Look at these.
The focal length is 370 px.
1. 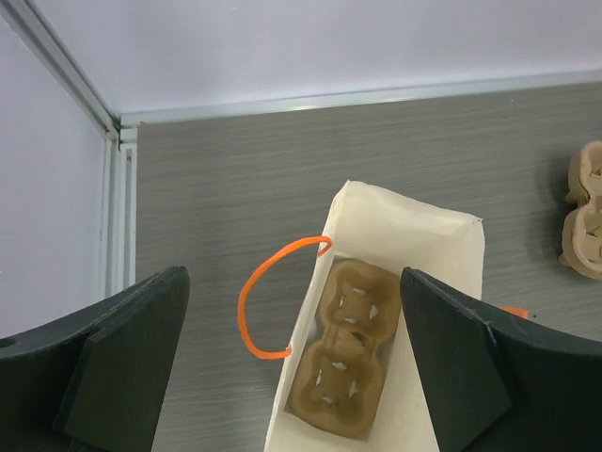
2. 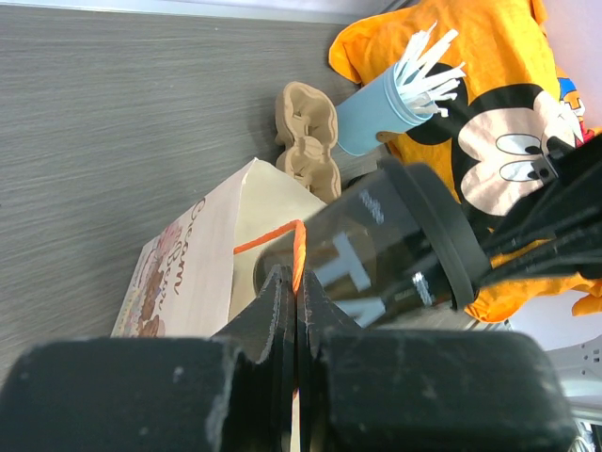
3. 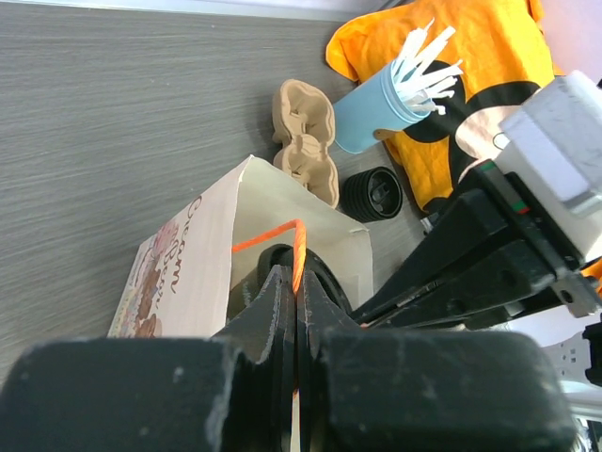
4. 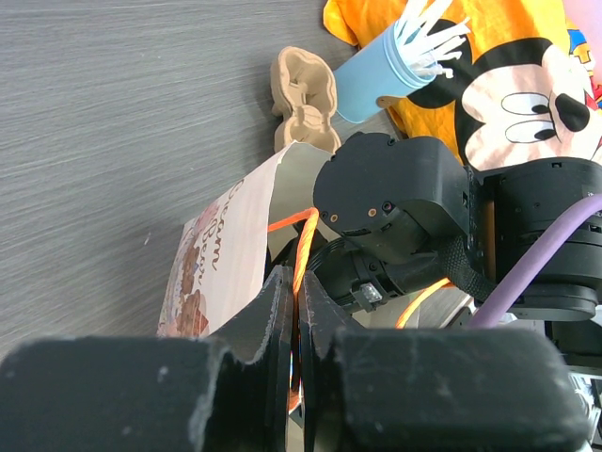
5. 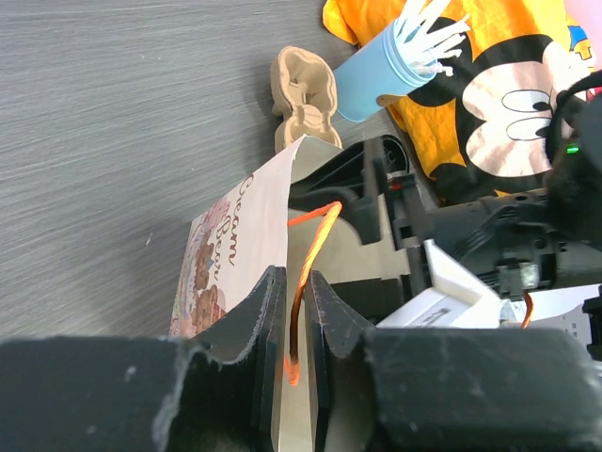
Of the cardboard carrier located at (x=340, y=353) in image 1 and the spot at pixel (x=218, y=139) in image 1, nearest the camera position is the cardboard carrier located at (x=340, y=353) in image 1.
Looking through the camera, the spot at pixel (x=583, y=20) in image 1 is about 58.8cm away.
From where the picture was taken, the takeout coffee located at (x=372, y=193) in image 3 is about 62.8cm away.
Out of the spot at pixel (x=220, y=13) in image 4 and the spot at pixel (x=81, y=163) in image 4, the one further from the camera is the spot at pixel (x=220, y=13) in image 4.
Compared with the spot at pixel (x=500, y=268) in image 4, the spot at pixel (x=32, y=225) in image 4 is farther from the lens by 17.4cm.
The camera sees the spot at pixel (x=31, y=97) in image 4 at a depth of 39.1cm.
